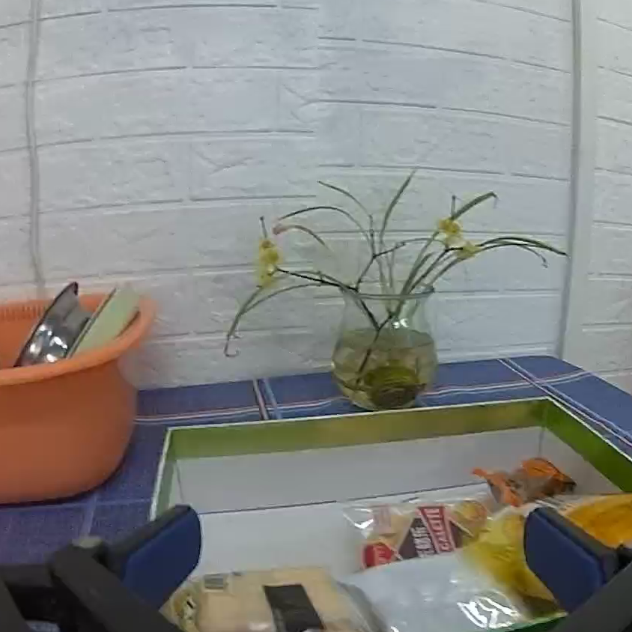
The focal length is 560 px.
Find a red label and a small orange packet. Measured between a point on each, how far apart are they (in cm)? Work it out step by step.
Red label: pixel (415, 532), depth ~ 29.8 cm
Small orange packet: pixel (527, 479), depth ~ 34.1 cm
Difference in the image plane ~ 7.7 cm
Depth difference = 34.1 - 29.8 = 4.3 cm
Straight-line distance = sqrt(difference in the image plane**2 + depth difference**2) = sqrt(7.7**2 + 4.3**2) = 8.8 cm
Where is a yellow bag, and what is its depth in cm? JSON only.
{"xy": [609, 517], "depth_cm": 21.2}
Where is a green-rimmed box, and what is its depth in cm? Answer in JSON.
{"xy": [355, 420], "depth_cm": 36.4}
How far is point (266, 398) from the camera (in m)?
0.574
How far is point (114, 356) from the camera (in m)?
0.341
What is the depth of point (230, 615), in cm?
18.1
